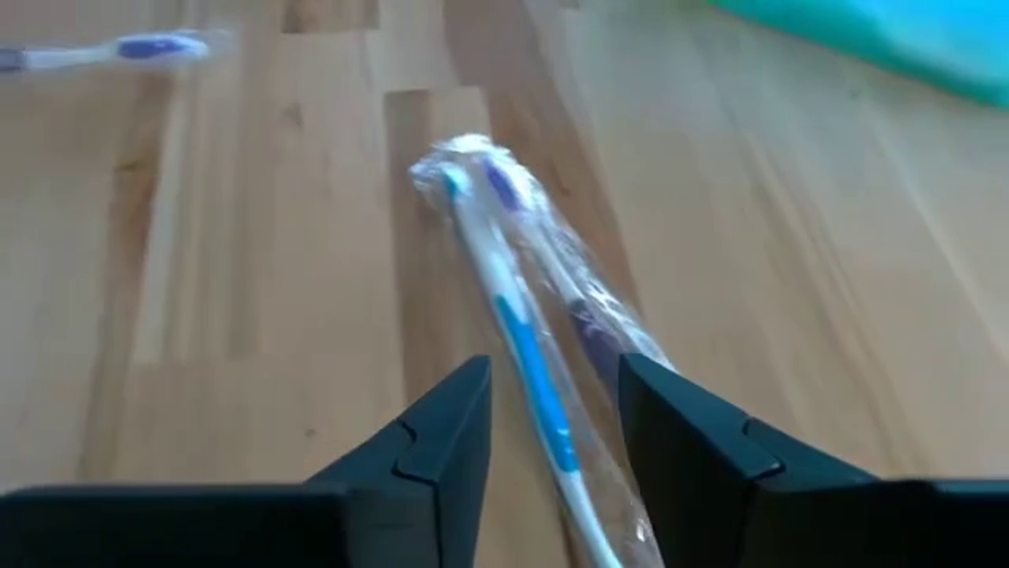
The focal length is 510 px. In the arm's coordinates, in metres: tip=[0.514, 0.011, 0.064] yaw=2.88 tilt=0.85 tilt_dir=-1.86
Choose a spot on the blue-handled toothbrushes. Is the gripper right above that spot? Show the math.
Blue-handled toothbrushes: pixel (528, 387)
Where the gripper would land: (543, 432)
Error right in the picture ≈ -0.005 m
Error up in the picture ≈ 0.014 m
Picture right, in the arm's axes = (cos(yaw), sin(yaw)) = (cos(2.88), sin(2.88)) = (-0.966, 0.259)
Picture up, in the arm's axes = (-sin(yaw), cos(yaw)) = (-0.259, -0.966)
Move = error right × picture right + error up × picture up = -0.005 × (-0.966, 0.259) + 0.014 × (-0.259, -0.966) = (0.001, -0.015) m
New position = tip + move = (0.514, 0.011) + (0.001, -0.015) = (0.515, -0.004) m
Length of the move = √(0.001² + (-0.015)²) = 0.015 m
Lined up (within 0.02 m)? 0.015 < 0.02, so yes
